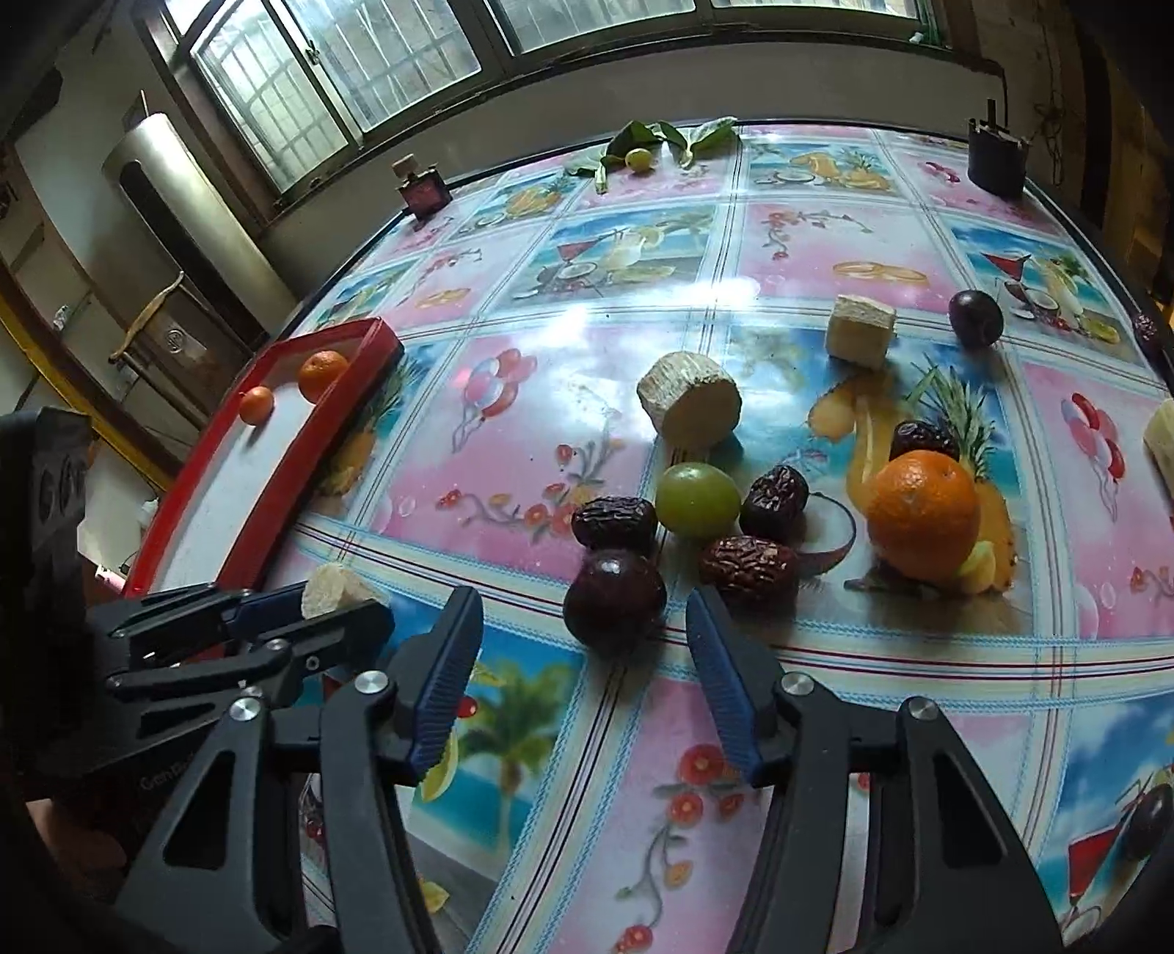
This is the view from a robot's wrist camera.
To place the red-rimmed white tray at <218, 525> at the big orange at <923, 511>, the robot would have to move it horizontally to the right in the image.
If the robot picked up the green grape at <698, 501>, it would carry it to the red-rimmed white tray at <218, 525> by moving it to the left in the frame.
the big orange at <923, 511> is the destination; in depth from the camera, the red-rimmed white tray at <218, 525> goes closer
